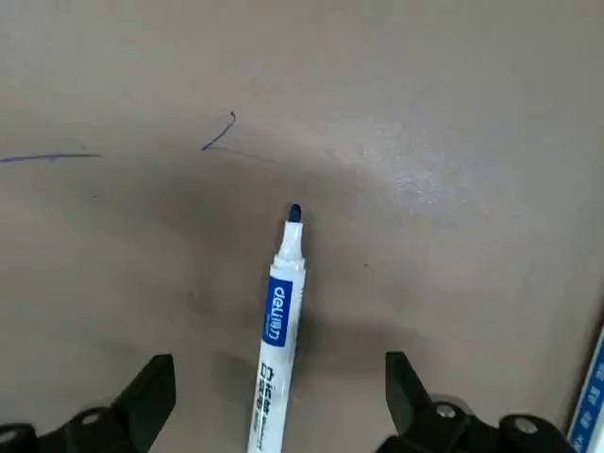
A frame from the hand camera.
### The spot at pixel 576,195 closer than 300 millimetres to the lens?
yes

### Let me know the depth of the spot at pixel 554,253. [mm]
~153 millimetres

### What's the depth of the spot at pixel 248,171 in this frame? [mm]
~154 millimetres

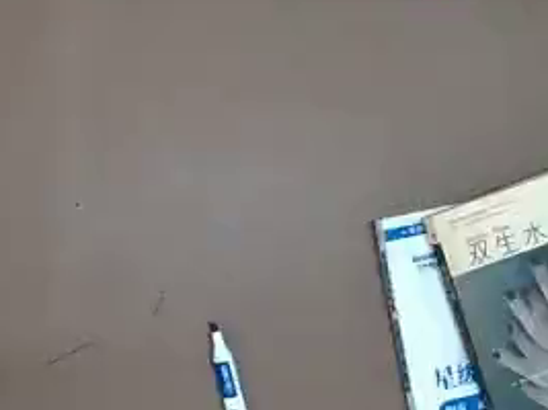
### The spot at pixel 386,292 closer than 500 millimetres to the lens?
no

### Let me know the depth of the spot at pixel 510,263. [mm]
~634 millimetres

### What's the depth of the spot at pixel 512,15 in this frame? [mm]
~680 millimetres

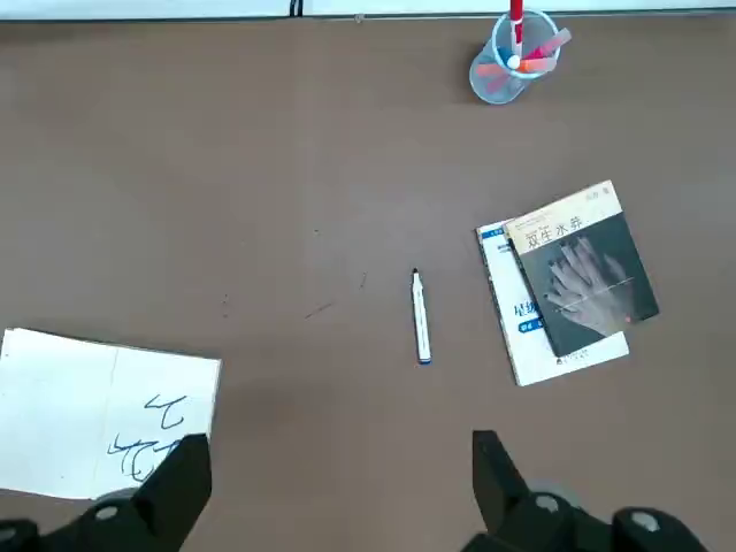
### The spot at pixel 308,155 closer than 1000 millimetres to the lens?
yes

### Let me know the depth of the spot at pixel 391,73. [mm]
~638 millimetres

### What's the depth of the spot at pixel 104,32 in this frame? [mm]
~610 millimetres

